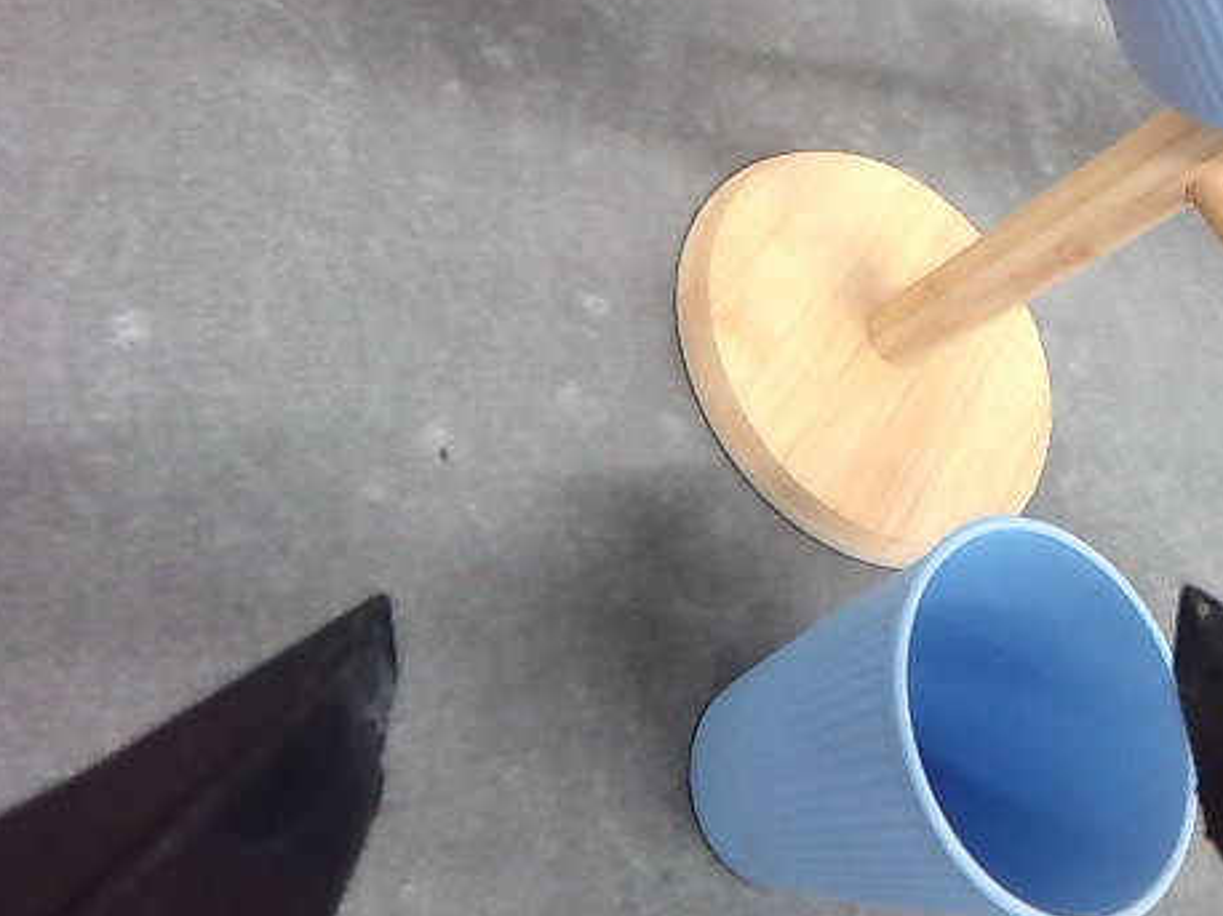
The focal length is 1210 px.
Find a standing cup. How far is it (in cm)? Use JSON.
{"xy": [967, 773], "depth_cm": 32.0}
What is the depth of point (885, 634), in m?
0.244
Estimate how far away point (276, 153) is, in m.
0.332
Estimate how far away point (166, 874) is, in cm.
8.4
